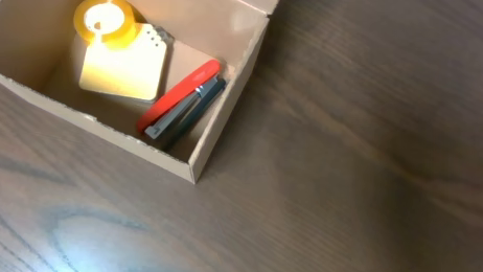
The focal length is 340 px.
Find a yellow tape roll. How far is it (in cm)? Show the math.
Location: (105, 23)
Endpoints: (74, 23), (136, 23)
Apparent size = 136 - 74 = 62 px
True size ≈ 5.9 cm
Distance = focal length × true size / apparent size = 340 × 5.9 / 62 = 32.4 cm
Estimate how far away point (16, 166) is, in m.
0.338
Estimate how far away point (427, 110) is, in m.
0.360
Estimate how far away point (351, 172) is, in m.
0.349
